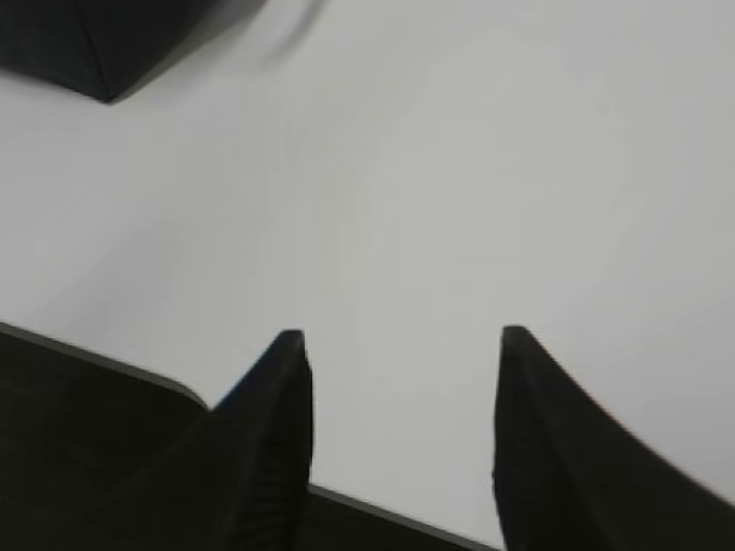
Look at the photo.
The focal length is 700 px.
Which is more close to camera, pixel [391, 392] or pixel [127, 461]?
pixel [391, 392]
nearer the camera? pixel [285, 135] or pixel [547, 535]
pixel [547, 535]
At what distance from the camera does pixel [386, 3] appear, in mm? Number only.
505
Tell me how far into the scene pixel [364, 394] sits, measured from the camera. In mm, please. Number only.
355
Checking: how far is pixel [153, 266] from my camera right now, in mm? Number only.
394
